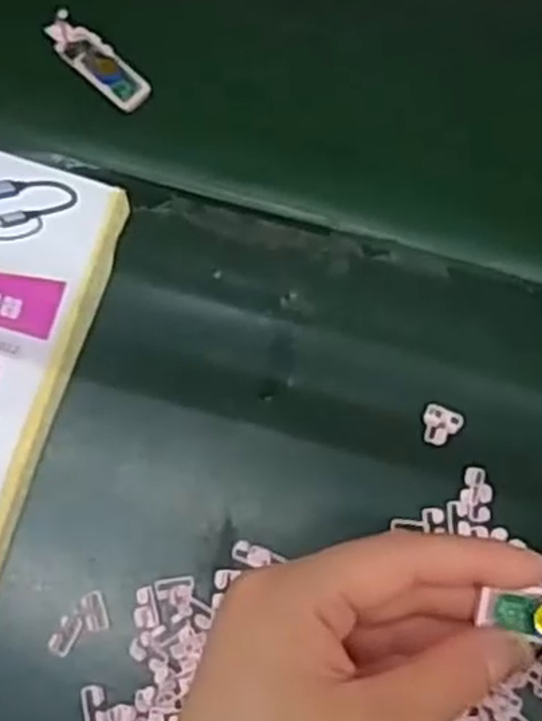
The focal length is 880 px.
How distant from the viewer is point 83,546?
1.110 feet

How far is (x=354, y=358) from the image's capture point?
1.189 feet

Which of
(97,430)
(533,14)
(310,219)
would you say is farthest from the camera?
(533,14)

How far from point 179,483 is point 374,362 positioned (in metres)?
0.093

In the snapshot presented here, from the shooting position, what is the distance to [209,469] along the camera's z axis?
34.7 cm

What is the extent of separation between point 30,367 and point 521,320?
7.93 inches

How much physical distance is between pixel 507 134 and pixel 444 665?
27.3cm

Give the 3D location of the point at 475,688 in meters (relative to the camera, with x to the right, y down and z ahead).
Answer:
(0.058, 0.093, 0.250)

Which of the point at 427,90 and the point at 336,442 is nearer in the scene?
the point at 336,442

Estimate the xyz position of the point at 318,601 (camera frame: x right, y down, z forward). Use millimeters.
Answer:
(13, 66, 242)

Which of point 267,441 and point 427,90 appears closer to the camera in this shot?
point 267,441

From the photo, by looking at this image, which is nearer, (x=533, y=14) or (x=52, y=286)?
(x=52, y=286)

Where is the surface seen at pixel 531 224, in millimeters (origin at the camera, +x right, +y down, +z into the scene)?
(122, -64, 418)

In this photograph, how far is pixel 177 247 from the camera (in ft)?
1.216

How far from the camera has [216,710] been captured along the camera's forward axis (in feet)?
0.799

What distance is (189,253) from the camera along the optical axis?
0.371m

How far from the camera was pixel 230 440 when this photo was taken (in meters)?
0.350

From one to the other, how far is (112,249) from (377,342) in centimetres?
11.7

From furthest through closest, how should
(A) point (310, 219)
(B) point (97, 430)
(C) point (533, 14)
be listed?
(C) point (533, 14) → (A) point (310, 219) → (B) point (97, 430)

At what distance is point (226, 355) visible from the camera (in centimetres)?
36.0

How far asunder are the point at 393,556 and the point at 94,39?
0.896 ft

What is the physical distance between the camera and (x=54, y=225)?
366mm

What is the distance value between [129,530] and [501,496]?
0.480 feet
